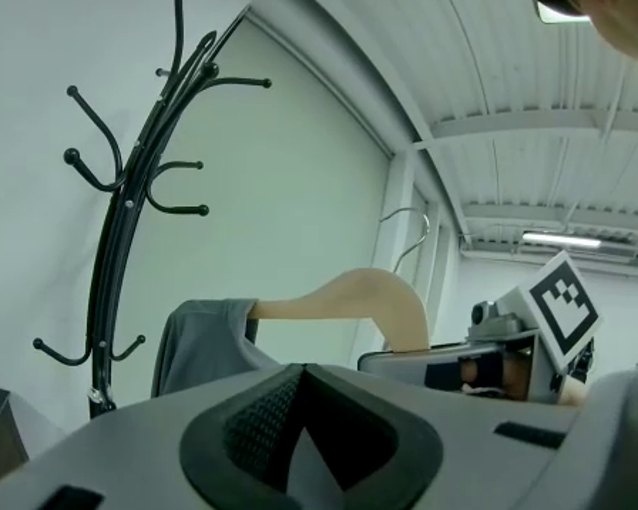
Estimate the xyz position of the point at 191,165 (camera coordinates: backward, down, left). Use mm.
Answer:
(-447, -218, 302)

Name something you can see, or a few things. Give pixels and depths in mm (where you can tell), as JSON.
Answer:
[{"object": "garment", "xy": [201, 342]}, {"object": "hanger", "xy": [348, 299]}, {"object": "rack", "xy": [128, 224], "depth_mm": 279}]

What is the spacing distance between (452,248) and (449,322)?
1665 millimetres

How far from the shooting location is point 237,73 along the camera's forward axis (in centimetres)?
79.6

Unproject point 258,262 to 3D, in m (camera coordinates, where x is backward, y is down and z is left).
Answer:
(-0.981, 0.036, 0.284)

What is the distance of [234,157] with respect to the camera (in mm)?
846

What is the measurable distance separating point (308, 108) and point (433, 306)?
2972mm

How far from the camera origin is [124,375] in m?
0.577

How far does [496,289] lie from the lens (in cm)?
362.6

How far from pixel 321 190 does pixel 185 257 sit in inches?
32.54

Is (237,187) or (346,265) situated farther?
(346,265)

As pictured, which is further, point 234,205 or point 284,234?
point 284,234

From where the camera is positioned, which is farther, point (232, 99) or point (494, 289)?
point (494, 289)

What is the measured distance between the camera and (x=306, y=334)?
48.30 inches

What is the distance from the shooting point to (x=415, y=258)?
2.423 meters

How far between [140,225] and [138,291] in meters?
0.239

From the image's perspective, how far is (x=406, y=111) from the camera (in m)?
1.443

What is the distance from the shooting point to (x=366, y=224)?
162.7 cm
